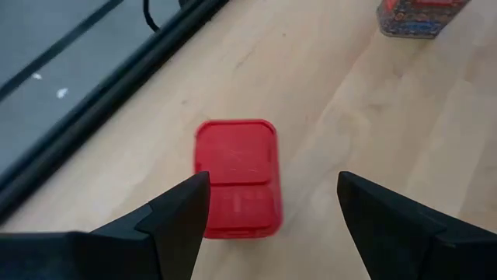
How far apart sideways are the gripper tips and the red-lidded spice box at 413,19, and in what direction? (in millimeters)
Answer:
right: 156
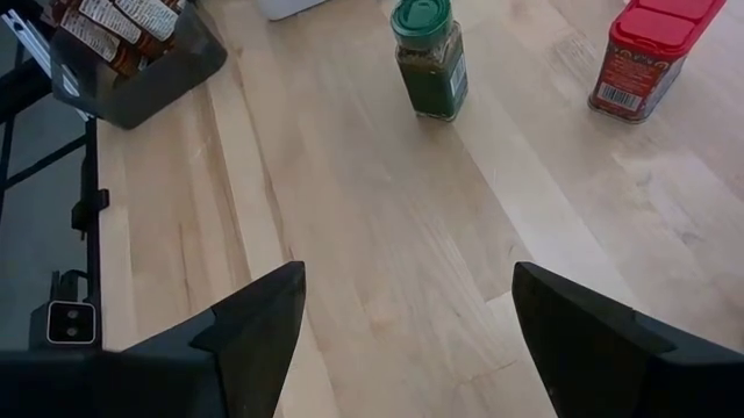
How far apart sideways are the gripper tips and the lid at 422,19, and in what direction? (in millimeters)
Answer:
right: 25
